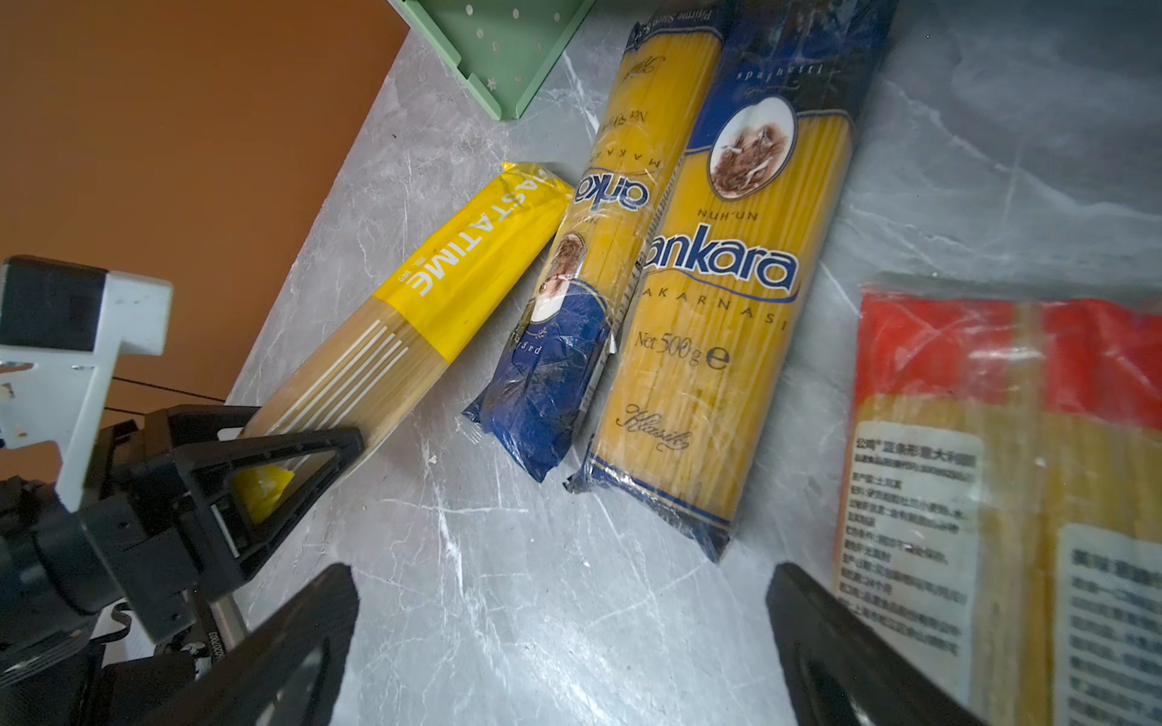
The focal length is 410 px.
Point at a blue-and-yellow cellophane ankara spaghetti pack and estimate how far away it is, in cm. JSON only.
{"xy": [534, 399], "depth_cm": 21.3}
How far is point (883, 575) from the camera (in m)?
0.13
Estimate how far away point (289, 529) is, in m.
0.21
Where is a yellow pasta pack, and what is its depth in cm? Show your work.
Pixel: (732, 253)
Edges: (655, 233), (808, 282)
Apparent size = sqrt((808 - 655)**2 + (282 - 233)**2) = 161 px
Actual size ~ 7.4 cm
Depth = focal length * actual size / apparent size = 410 * 7.4 / 161 = 18.8 cm
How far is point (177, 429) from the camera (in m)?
0.21
